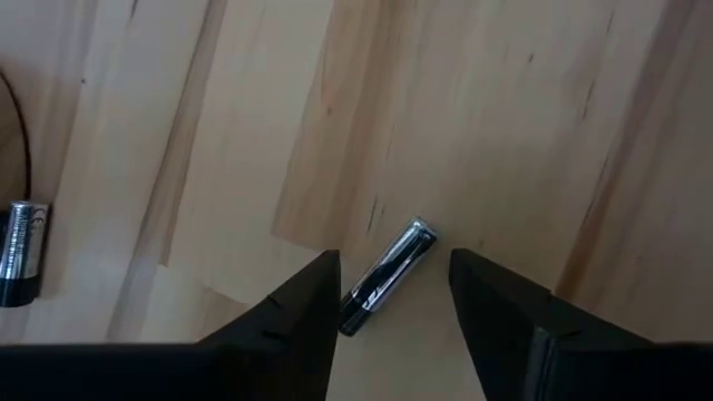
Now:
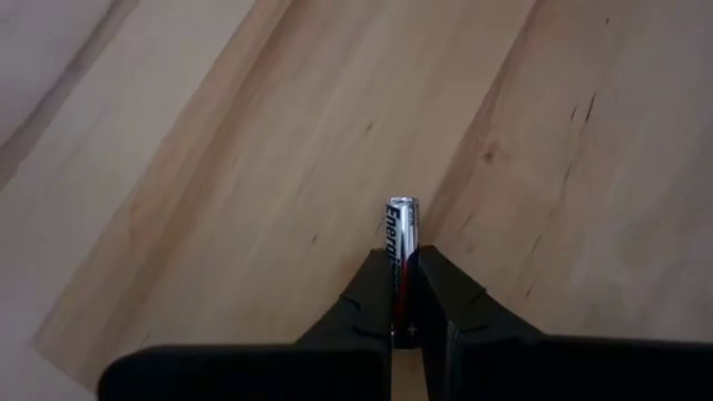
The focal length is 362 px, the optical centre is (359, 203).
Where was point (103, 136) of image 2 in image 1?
[272, 32]
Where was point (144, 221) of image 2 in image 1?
[337, 97]
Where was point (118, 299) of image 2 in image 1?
[335, 174]
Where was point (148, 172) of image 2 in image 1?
[327, 50]
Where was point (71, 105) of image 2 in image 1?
[234, 15]
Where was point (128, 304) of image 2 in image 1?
[346, 176]
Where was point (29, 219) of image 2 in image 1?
[233, 129]
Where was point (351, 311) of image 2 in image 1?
on the gripper
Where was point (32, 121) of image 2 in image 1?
[206, 43]
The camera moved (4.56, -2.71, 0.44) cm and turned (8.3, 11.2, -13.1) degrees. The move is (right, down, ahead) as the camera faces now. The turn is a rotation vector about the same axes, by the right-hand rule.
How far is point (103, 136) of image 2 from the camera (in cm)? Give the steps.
Match in image 1: (272, 32)
Lens distortion: small
Corrected for the turn = (272, 32) rotated by (-8.3, -11.2, 13.1) degrees = (237, 62)
Parallax in x = 237 - 103 = 134 px
Pixels from centre = 237 - 359 = -122 px
Depth = (focal length × move right - pixels from centre × move ahead) / parallax = (362 × 4.56 - (-122) × 0.44) / 134 = (1650.72 - (-53.68)) / 134 = 1704.4 / 134 = 12.7 cm
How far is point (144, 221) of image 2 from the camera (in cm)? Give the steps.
Match in image 1: (337, 97)
Lens distortion: small
Corrected for the turn = (337, 97) rotated by (-8.3, -11.2, 13.1) degrees = (285, 140)
Parallax in x = 285 - 144 = 141 px
Pixels from centre = 285 - 359 = -74 px
Depth = (focal length × move right - pixels from centre × move ahead) / parallax = (362 × 4.56 - (-74) × 0.44) / 141 = (1650.72 - (-32.56)) / 141 = 1683.28 / 141 = 11.9 cm
